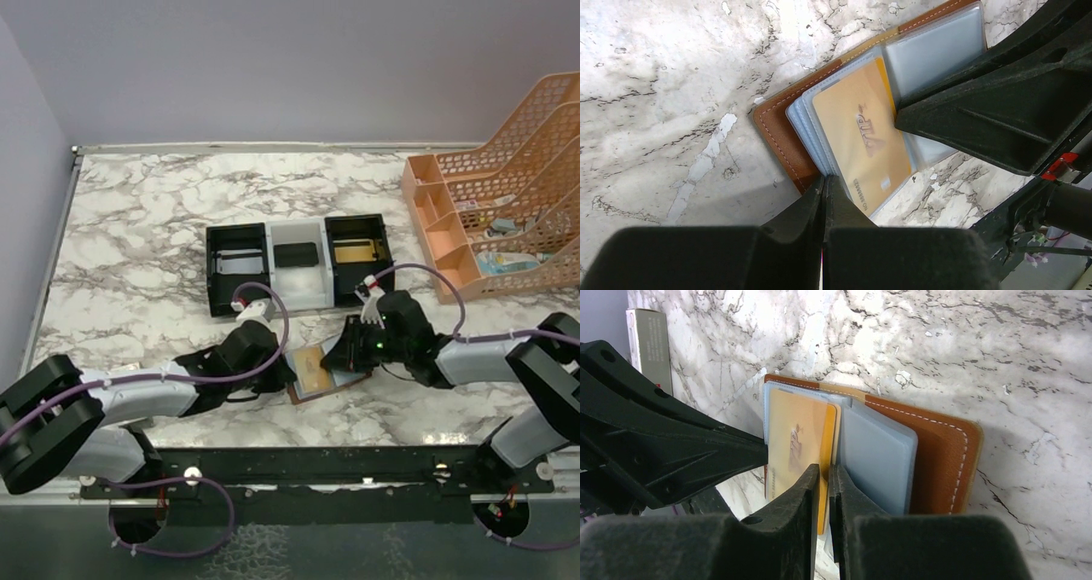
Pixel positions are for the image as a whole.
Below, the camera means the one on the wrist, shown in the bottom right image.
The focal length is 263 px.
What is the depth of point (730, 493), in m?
0.28
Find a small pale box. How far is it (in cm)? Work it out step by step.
Pixel: (649, 344)
Edges: (630, 354), (668, 350)
Span in the image = √((668 − 630)² + (354 − 350)²) = 38 px
Real span ≈ 4.9 cm
Distance from the camera = focal length × real span / span in the image = 263 × 4.9 / 38 = 33.9 cm
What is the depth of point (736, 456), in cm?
18.0
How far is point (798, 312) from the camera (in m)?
0.16
